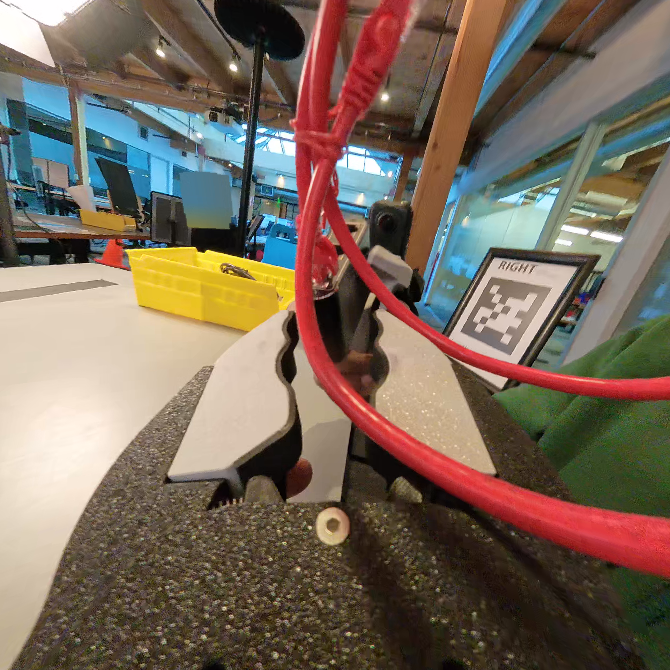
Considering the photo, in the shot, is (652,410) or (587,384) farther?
(652,410)

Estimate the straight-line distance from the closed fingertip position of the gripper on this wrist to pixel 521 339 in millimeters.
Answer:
565

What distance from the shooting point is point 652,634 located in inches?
6.04

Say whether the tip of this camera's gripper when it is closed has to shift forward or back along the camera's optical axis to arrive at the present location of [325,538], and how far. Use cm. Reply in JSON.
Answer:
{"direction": "back", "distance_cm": 9.5}

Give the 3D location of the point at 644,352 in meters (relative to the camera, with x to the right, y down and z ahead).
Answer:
(0.308, 0.018, 0.280)

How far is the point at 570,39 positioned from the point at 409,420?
15.128 feet

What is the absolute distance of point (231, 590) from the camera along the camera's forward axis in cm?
4.2

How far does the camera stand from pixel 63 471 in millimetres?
210

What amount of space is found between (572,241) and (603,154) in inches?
32.96

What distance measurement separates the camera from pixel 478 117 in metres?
4.64

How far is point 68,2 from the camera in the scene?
19.72 inches

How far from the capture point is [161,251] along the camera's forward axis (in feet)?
1.91

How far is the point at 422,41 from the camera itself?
338.8cm

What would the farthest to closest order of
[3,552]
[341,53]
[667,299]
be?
[341,53], [667,299], [3,552]

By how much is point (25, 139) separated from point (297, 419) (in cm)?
800.6

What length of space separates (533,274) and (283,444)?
689 millimetres

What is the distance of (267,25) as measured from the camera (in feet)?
4.16

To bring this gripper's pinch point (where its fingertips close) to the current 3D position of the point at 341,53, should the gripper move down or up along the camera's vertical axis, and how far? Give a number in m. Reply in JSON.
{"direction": "up", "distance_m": 3.731}

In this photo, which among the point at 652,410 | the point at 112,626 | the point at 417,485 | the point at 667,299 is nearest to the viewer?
the point at 112,626

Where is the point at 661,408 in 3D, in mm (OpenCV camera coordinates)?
(268, 60, 231)

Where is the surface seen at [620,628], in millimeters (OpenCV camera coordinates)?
(43, 44, 42)

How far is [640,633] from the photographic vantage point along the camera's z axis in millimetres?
157

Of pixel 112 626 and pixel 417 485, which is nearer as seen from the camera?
pixel 112 626

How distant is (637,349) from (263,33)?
6.106 ft

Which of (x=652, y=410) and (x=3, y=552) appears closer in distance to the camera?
(x=3, y=552)

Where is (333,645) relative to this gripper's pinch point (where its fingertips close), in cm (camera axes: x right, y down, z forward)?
(0.0, 5.2, -10.6)

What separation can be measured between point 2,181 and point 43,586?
0.83m
